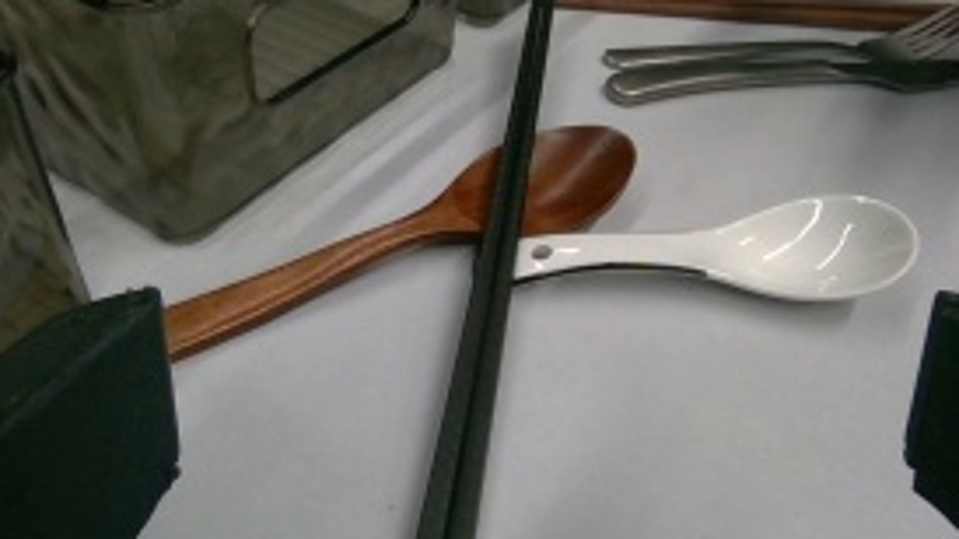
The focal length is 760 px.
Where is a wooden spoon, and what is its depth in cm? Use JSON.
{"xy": [582, 166], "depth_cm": 24.5}
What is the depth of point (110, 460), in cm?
7.5
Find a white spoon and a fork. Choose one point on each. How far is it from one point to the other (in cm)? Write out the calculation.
White spoon: at (824, 246), depth ≈ 23.6 cm
Fork: at (950, 26), depth ≈ 36.1 cm
Offset in the image plane ≈ 16.1 cm
Depth offset = 36.1 − 23.6 = 12.5 cm
Total distance = √(offset in the image plane² + depth offset²) = √(16.1² + 12.5²) = 20.4 cm
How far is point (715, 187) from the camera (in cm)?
27.3
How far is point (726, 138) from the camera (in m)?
0.296
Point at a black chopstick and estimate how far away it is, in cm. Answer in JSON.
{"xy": [460, 463], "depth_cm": 17.8}
